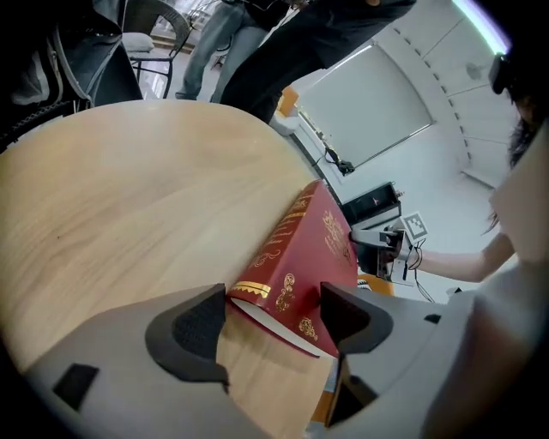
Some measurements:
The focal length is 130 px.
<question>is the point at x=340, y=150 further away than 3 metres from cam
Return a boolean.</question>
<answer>false</answer>
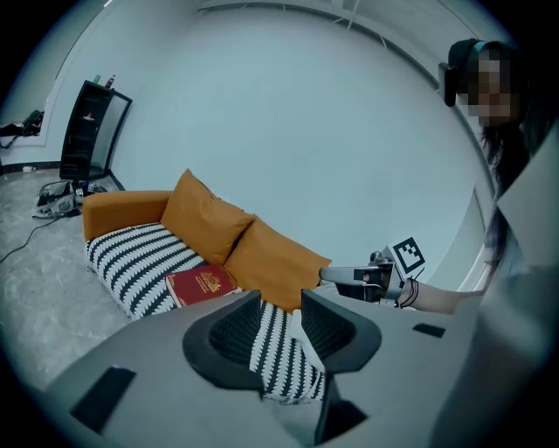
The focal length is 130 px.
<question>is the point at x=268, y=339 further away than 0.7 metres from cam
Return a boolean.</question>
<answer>false</answer>
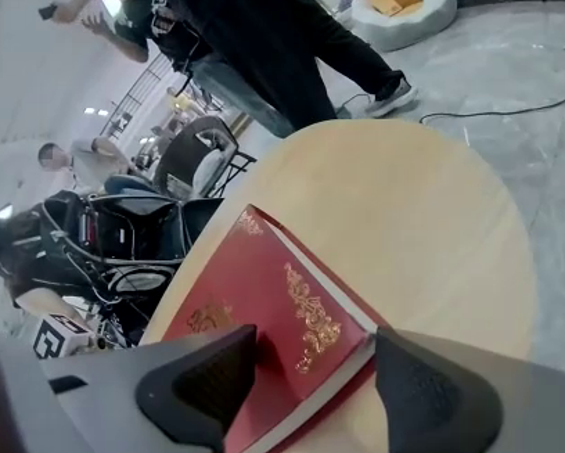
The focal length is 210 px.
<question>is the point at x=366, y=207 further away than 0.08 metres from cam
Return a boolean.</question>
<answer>true</answer>
